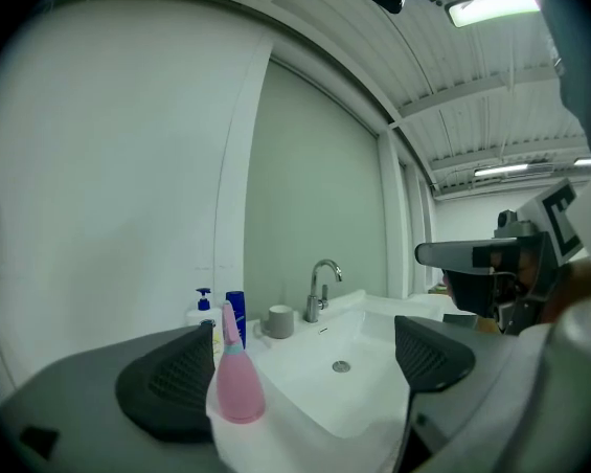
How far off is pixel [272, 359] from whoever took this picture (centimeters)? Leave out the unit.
40.4
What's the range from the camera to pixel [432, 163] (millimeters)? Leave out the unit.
2363
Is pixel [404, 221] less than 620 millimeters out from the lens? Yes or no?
no
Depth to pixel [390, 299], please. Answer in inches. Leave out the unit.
32.2
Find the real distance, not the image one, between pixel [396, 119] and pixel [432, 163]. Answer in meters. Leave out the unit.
1.703
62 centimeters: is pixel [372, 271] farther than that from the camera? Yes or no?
yes
